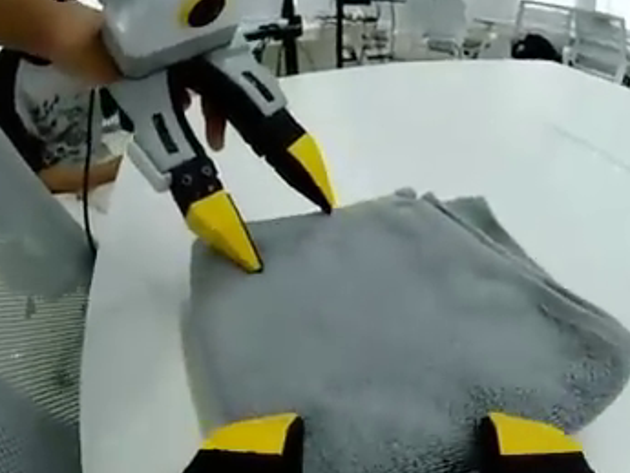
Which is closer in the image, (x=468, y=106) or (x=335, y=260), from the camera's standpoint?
(x=335, y=260)

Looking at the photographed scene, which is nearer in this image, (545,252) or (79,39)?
(79,39)

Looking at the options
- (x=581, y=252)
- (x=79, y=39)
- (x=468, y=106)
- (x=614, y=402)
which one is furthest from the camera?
(x=468, y=106)

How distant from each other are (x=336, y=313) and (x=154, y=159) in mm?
121

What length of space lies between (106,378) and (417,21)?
4.556 metres

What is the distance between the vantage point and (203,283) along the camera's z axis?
20.2cm

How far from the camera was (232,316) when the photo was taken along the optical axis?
177 millimetres

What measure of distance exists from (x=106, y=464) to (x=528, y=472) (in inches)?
7.72

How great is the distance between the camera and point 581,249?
252mm

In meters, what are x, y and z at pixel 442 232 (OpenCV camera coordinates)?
(0.066, -0.002, 0.194)

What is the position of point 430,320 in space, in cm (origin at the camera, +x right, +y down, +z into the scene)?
(4.7, 3.5, 15.2)

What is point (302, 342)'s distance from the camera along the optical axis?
156mm

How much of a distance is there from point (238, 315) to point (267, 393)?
47 millimetres

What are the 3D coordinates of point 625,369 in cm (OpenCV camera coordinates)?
(11.9, 5.2, 10.8)

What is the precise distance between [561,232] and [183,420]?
304 mm

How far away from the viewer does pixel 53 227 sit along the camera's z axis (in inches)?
11.20

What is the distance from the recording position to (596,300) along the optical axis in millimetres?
206

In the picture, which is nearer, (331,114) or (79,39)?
(79,39)

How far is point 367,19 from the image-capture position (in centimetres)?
218.3

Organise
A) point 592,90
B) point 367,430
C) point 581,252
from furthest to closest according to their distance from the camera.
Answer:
point 592,90, point 581,252, point 367,430

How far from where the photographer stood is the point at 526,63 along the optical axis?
3.100 ft

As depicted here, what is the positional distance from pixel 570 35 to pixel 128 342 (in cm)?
314.6

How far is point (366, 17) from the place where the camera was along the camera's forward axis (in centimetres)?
218.6
